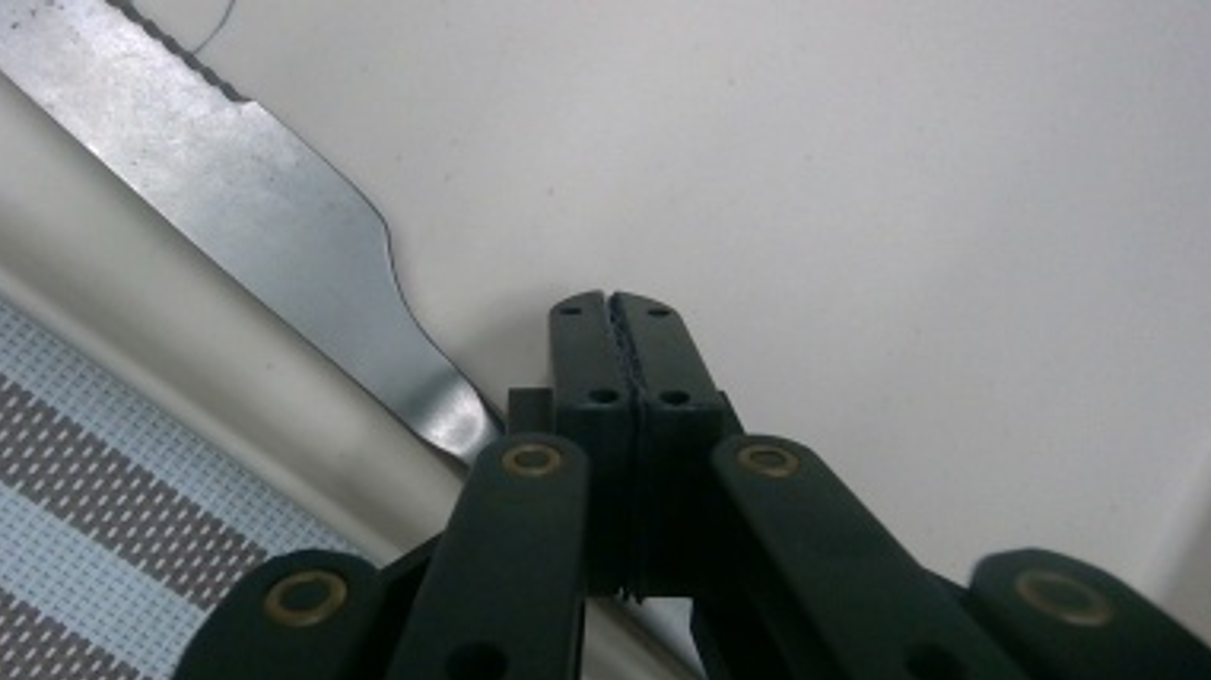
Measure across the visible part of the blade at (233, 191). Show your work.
True size ~ 2.1 cm
Edge pixels: (191, 240), (287, 130)
Size in pixels = sqrt((287 - 191)**2 + (240 - 130)**2) = 146 px
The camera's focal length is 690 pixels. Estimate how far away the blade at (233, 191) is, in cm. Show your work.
Distance = focal length * true size / size in pixels = 690 * 2.1 / 146 = 9.9 cm
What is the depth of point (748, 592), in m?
0.066
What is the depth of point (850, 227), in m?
0.124
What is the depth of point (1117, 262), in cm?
14.1
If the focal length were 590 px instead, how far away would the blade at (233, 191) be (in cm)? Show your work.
Distance = focal length * true size / size in pixels = 590 * 2.1 / 146 = 8.5 cm
